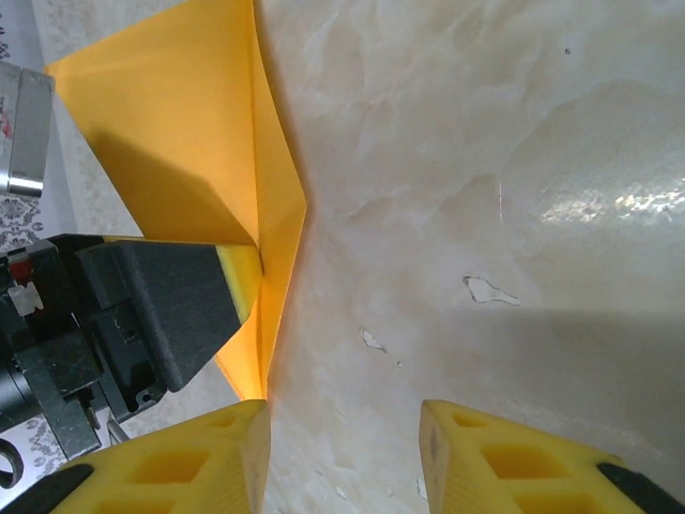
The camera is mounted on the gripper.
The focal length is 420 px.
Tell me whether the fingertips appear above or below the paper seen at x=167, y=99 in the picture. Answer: below
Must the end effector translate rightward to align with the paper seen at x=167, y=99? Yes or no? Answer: no
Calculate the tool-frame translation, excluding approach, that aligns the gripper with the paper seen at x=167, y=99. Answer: 0.083 m to the left; 0.056 m up
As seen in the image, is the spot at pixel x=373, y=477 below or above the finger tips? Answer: below
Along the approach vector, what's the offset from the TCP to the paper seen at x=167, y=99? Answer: 0.142 m
